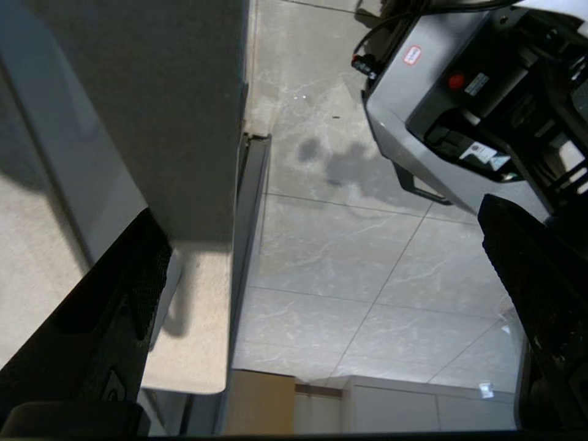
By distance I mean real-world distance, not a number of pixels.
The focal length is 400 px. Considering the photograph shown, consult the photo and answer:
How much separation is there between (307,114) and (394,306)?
1.06 metres

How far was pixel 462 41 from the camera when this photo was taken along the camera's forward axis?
2.160ft

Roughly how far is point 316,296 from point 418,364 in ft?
2.90

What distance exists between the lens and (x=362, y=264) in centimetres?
155.1

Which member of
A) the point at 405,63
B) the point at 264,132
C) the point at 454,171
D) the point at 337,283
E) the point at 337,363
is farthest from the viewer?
the point at 337,363

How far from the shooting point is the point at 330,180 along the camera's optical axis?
1236mm

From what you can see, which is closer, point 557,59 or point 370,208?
point 557,59

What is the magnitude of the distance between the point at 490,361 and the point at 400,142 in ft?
5.82

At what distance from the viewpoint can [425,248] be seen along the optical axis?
1.44 metres

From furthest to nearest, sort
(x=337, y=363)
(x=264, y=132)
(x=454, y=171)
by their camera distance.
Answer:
(x=337, y=363), (x=264, y=132), (x=454, y=171)

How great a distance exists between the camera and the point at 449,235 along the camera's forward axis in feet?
4.50

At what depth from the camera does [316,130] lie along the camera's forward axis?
1.10 metres

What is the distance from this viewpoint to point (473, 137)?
2.720ft

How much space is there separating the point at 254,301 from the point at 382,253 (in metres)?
0.69

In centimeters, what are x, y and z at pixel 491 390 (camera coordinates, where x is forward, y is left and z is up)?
(238.8, -120.7, -104.0)

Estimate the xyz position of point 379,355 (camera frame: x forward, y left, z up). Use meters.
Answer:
(2.174, -0.470, -0.746)

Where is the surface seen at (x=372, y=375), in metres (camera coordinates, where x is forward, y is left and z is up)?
(2.400, -0.478, -0.944)

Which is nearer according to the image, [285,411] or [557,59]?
[557,59]

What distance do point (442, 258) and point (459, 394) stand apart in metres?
1.46

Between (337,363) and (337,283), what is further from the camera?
(337,363)

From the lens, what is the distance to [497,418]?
94.09 inches

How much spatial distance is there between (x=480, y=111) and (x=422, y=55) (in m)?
0.20

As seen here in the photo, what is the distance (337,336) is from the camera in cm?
206.0
